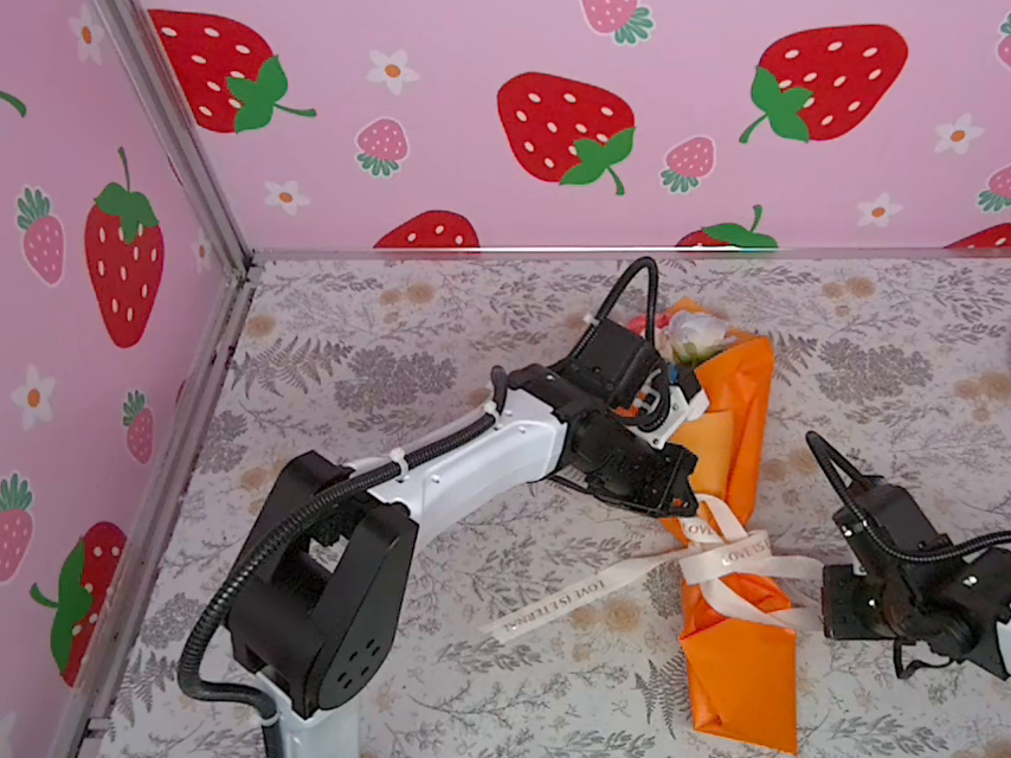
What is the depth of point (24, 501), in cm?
82.0
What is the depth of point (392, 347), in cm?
113.6
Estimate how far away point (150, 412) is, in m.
1.053
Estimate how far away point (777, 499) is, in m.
0.990
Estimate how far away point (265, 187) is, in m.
1.187
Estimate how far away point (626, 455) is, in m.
0.779
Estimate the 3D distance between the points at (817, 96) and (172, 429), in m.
0.925
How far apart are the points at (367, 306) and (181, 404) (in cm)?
26.8
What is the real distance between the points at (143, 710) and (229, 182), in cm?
66.5
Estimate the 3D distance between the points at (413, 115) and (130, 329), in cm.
42.5
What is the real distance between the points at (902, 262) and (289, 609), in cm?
100.0
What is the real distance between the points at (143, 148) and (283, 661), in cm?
78.6
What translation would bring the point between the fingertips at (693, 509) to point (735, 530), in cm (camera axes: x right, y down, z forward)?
4.3, 2.0, -0.2
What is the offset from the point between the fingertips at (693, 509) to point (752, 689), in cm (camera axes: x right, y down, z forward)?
5.3, 16.7, -4.0
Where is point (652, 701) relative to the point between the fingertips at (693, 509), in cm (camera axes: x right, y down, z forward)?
-4.2, 18.4, -2.7
